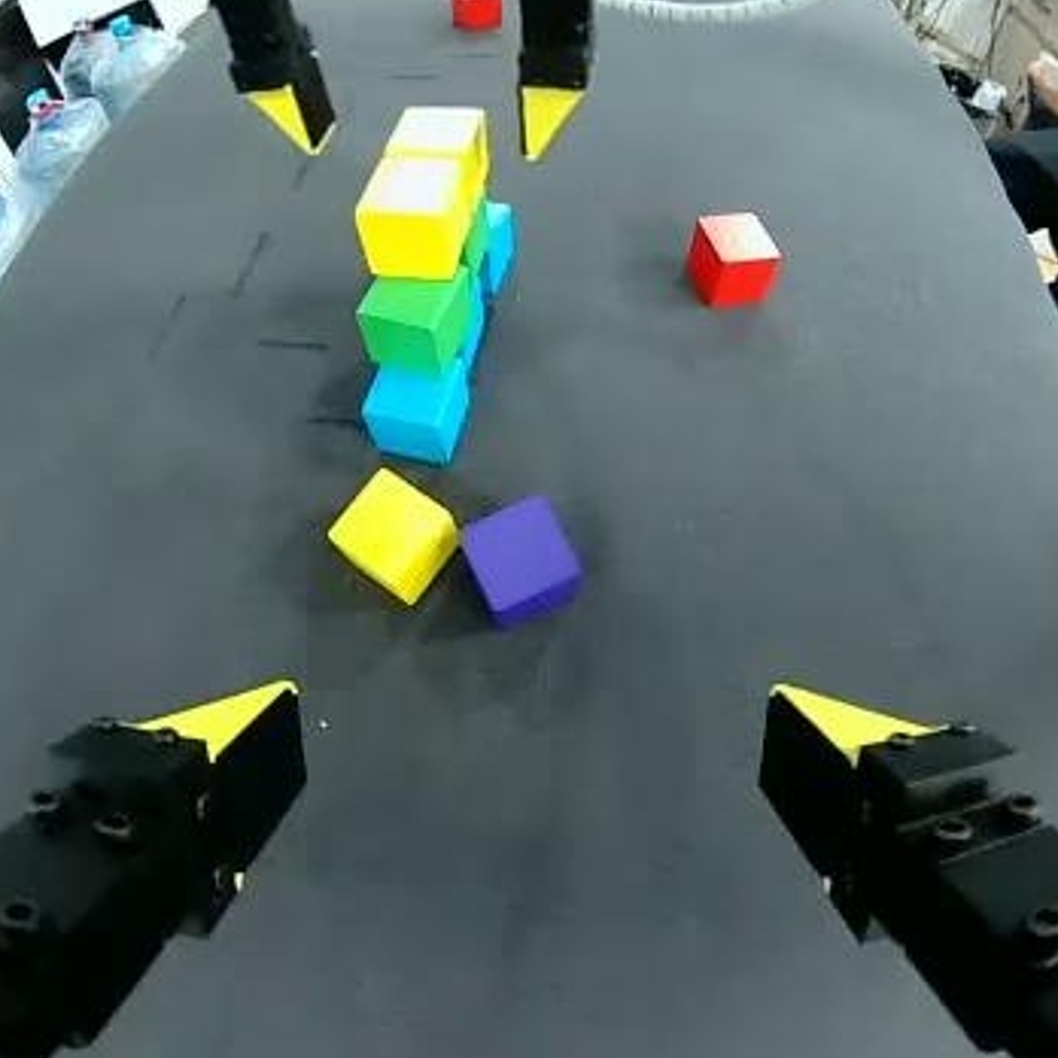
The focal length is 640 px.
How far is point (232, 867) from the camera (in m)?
0.071
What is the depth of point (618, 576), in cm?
22.6
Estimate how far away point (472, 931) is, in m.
0.169
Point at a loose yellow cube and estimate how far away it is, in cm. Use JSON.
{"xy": [393, 533], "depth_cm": 20.4}
